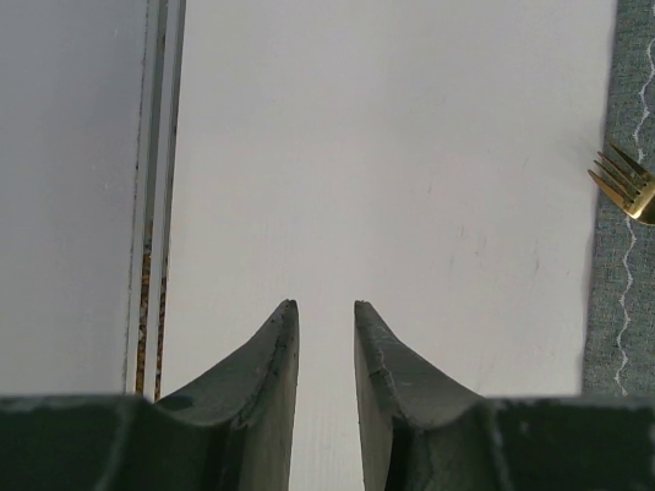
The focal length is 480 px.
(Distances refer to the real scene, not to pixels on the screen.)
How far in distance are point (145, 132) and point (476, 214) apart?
28.0 centimetres

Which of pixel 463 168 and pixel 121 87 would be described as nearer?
pixel 463 168

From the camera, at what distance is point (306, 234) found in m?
0.322

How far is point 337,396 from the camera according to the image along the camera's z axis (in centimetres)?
31.9

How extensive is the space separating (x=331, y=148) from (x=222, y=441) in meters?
0.282

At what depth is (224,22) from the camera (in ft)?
1.099

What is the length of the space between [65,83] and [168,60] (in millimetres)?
83

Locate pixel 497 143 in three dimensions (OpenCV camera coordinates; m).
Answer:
(0.102, -0.061, 0.285)

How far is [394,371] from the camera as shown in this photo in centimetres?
9.0

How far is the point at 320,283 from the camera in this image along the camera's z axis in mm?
320

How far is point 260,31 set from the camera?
0.327 m

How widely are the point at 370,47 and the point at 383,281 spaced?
150 mm

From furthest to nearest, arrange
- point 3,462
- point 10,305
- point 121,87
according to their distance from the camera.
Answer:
point 121,87
point 10,305
point 3,462

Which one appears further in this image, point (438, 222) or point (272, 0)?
point (272, 0)

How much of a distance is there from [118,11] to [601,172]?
1.192ft

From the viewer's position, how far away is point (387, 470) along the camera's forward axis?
61mm

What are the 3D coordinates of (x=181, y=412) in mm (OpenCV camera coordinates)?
(-21, 24, 69)

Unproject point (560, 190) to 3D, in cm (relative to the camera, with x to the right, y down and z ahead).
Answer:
(13.5, -3.2, 27.5)

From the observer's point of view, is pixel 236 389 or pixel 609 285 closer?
pixel 236 389

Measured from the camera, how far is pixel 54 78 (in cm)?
32.7

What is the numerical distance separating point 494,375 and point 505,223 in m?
0.093

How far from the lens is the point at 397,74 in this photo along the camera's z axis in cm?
30.1

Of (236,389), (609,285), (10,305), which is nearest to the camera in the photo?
(236,389)
